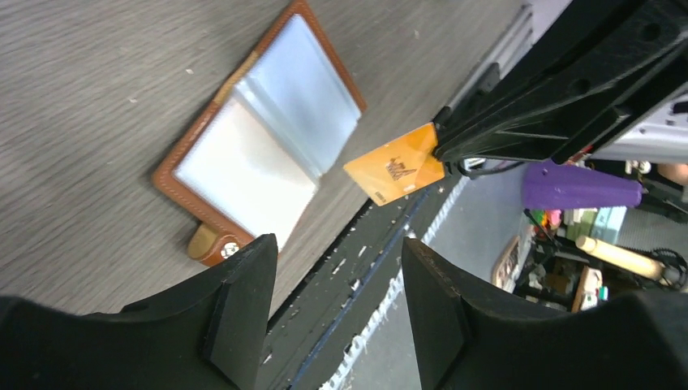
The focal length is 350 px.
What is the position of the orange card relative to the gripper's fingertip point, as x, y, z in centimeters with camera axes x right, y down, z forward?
(3.3, -3.4, 6.6)
